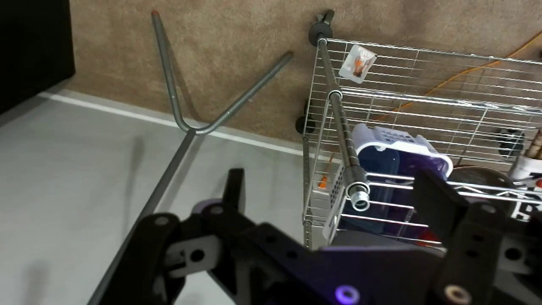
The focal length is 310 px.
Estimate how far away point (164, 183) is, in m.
0.885
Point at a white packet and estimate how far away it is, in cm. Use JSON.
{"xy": [356, 65], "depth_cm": 108.5}
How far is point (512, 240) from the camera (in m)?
0.113
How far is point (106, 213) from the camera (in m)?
0.935
